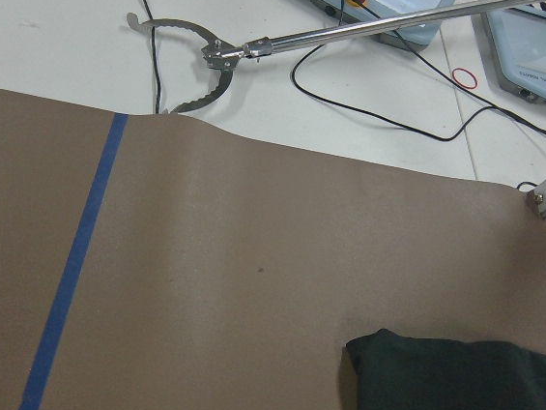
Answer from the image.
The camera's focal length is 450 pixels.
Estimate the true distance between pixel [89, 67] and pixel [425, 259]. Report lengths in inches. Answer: 16.5 inches
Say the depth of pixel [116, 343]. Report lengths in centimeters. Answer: 26.6 centimeters
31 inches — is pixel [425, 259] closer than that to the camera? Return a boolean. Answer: true
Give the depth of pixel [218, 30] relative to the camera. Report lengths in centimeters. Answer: 60.0 centimeters
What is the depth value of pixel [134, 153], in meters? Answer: 0.339 meters
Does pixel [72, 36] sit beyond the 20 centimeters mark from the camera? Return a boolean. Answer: true
